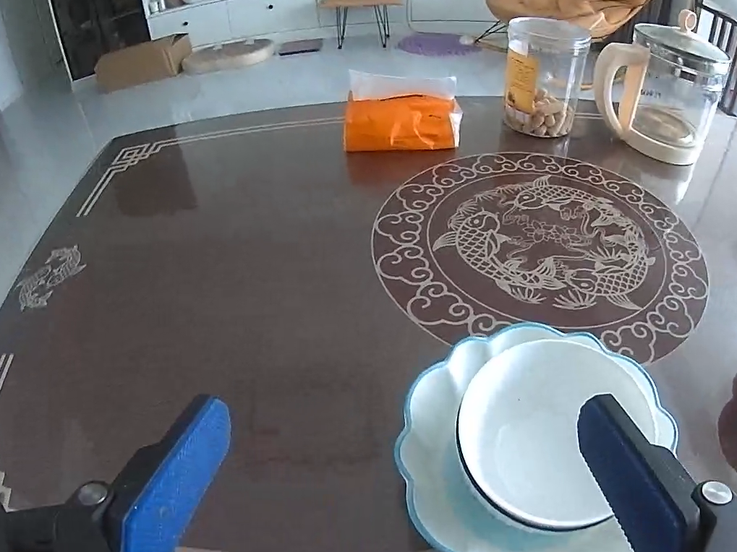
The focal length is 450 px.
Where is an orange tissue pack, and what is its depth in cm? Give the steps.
Location: (388, 111)
Edge pixels: (345, 111), (461, 118)
Size in pixels = sqrt((461 - 345)^2 + (118 - 111)^2) = 116 px
True size: about 14.7 cm
Depth = focal length * true size / size in pixels = 450 * 14.7 / 116 = 57.0 cm
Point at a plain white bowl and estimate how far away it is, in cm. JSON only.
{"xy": [517, 438], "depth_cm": 24.1}
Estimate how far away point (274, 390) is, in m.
0.324
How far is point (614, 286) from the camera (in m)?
0.392
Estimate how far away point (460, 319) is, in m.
0.371
